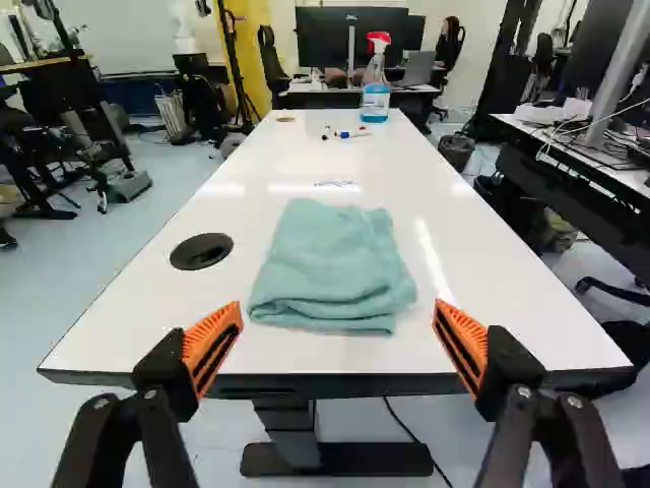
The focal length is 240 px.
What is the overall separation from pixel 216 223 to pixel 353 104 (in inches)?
68.54

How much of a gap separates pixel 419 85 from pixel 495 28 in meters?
3.192

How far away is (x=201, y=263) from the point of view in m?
0.293

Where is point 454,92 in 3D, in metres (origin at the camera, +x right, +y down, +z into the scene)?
(2.118, -2.863, 4.262)

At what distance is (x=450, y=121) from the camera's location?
391.4 centimetres

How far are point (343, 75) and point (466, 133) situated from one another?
91.08 inches

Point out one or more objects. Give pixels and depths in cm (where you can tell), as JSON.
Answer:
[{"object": "white tabletop", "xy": [244, 351], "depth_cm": 21.0}, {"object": "spray bottle", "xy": [376, 86], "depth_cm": 83.5}, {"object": "round black cable grommet", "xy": [201, 252]}, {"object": "green towel", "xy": [335, 264], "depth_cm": 28.9}]

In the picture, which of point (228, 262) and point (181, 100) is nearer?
point (228, 262)

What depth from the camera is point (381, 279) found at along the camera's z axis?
27.4cm

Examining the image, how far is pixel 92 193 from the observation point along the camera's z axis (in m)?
2.213

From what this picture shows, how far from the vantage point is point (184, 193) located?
2183mm

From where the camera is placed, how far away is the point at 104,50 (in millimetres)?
3684

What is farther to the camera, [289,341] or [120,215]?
[120,215]

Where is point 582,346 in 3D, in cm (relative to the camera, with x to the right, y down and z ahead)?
(23.0, 8.6, 22.0)

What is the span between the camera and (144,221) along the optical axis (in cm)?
184.7

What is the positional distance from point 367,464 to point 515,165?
3.905 ft

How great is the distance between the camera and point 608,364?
0.204m

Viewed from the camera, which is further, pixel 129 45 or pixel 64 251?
pixel 129 45
